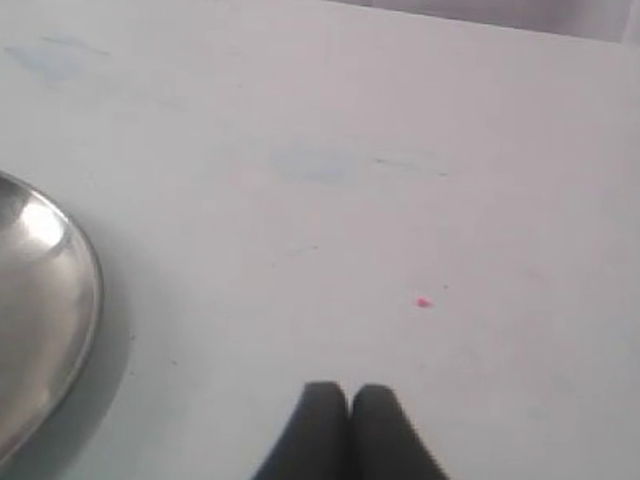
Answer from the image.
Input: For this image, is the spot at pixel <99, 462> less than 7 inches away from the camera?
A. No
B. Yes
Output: A.
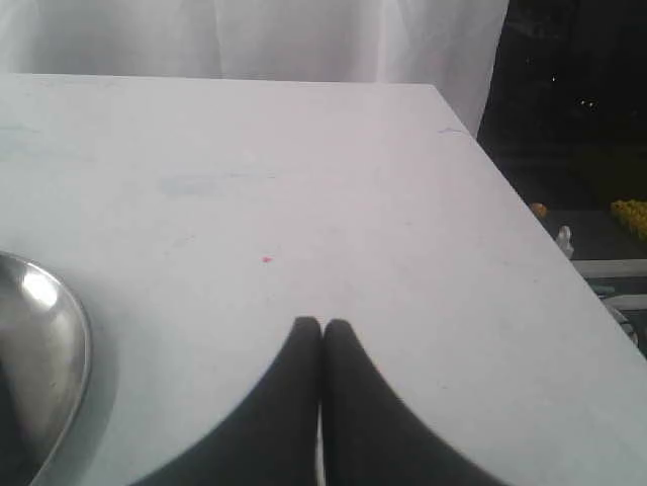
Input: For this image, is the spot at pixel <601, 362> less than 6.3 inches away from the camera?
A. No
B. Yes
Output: A.
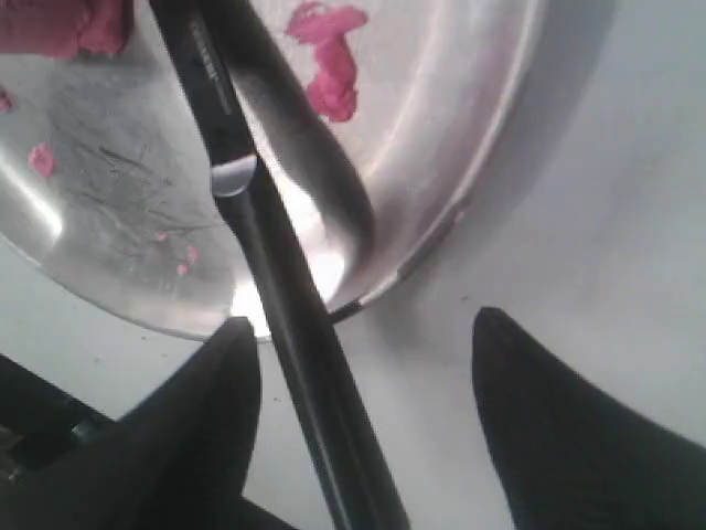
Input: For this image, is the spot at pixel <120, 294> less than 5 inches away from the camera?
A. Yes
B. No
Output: B.
